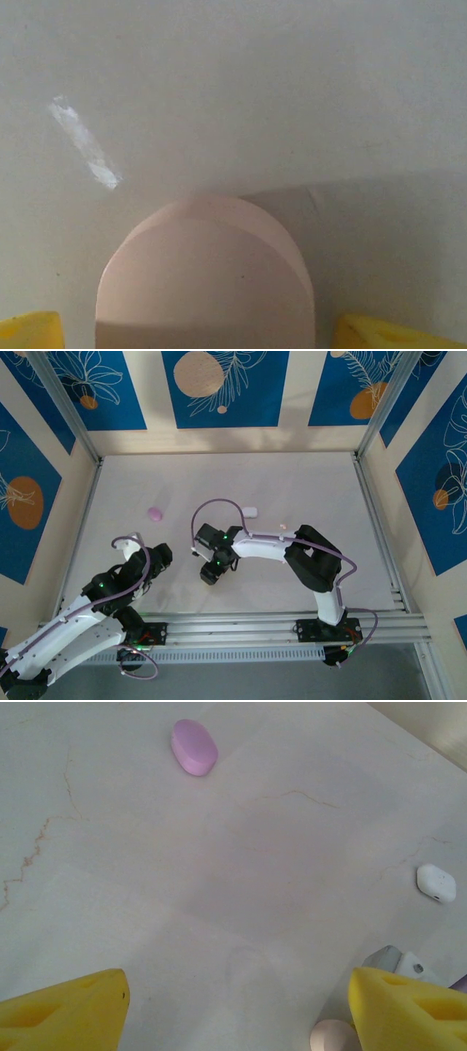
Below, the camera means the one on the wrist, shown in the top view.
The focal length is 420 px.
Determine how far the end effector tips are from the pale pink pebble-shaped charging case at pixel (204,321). About 1.7 centimetres
